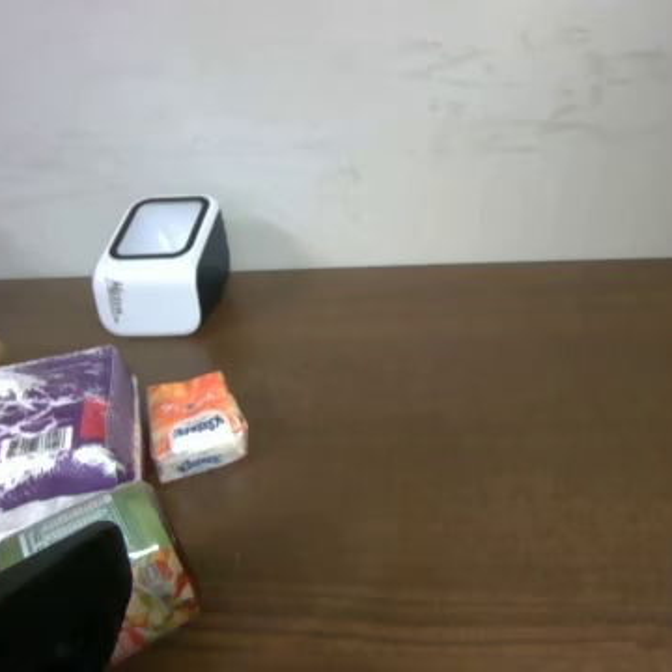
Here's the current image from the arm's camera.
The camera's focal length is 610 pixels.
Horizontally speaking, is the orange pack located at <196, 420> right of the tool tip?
no
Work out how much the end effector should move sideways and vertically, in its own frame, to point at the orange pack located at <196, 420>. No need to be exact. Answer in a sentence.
Aligning the claw with the orange pack located at <196, 420> in the tool frame takes 0.14 m left and 0.13 m down.
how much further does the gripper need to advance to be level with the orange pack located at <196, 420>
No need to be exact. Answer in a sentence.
The gripper's remaining advance to be level with the orange pack located at <196, 420> is 0.24 m.
